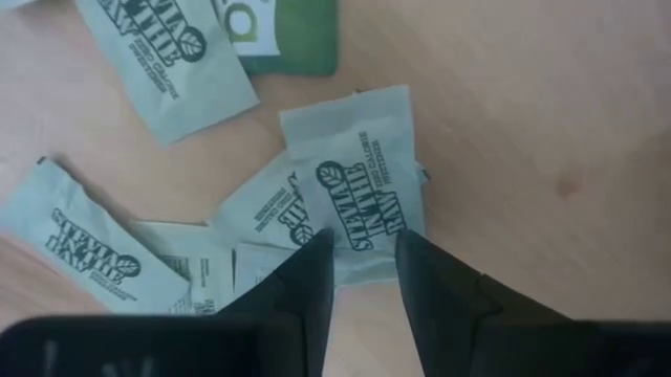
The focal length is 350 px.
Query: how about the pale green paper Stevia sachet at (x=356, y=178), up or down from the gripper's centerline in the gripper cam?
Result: Needs to go up.
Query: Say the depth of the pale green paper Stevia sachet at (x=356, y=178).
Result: Looks like 102 mm.
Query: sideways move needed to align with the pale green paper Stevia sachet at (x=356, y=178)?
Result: 4 mm left, roughly.
